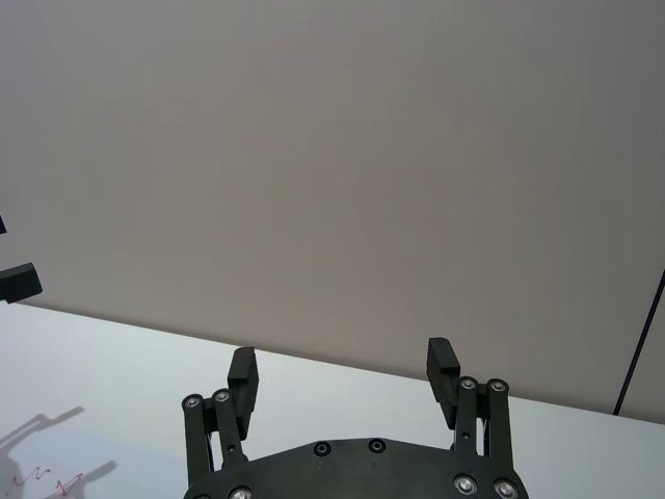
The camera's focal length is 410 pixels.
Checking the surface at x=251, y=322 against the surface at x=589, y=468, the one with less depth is the surface at x=589, y=468.
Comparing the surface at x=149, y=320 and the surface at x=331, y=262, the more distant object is the surface at x=149, y=320.
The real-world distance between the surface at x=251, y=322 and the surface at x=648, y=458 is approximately 16 in.
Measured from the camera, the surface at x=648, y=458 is 14 in away.
